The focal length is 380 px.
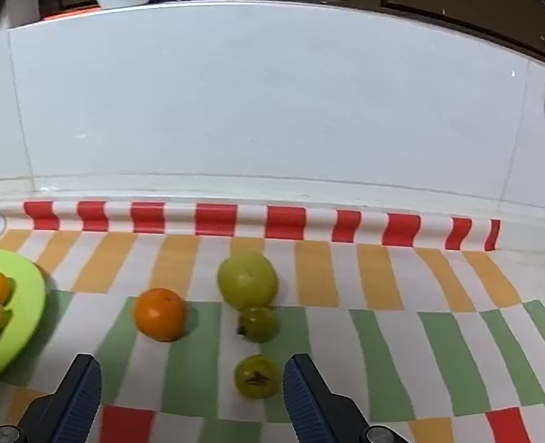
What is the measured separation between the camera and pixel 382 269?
0.39 metres

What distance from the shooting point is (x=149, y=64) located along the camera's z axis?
0.35 metres

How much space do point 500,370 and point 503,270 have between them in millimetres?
160

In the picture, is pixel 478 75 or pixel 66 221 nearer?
pixel 478 75

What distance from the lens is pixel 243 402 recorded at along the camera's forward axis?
23.4 cm

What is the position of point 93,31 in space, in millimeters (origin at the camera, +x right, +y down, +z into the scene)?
(-169, -200, 324)

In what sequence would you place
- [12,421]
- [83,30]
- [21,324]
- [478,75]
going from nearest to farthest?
[12,421] → [21,324] → [83,30] → [478,75]

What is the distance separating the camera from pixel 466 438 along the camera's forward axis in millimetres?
214

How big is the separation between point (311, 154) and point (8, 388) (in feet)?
1.17

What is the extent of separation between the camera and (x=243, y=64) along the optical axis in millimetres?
356

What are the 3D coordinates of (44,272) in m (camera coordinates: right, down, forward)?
(-0.228, 0.049, 0.333)

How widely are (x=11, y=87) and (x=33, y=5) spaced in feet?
0.37

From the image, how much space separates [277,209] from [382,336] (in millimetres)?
171

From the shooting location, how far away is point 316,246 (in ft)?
1.35

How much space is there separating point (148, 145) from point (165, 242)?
107 millimetres

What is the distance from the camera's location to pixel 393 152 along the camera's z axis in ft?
1.33

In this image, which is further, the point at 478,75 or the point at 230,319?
the point at 478,75

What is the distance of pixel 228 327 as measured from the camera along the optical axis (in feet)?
0.97

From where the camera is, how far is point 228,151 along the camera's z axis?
0.40 metres

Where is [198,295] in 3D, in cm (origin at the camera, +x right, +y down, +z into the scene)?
(-6.5, 6.5, 32.7)

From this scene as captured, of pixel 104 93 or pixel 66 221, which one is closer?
pixel 104 93

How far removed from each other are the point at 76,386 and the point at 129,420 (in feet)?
0.51

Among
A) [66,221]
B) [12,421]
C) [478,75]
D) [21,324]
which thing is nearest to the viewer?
[12,421]
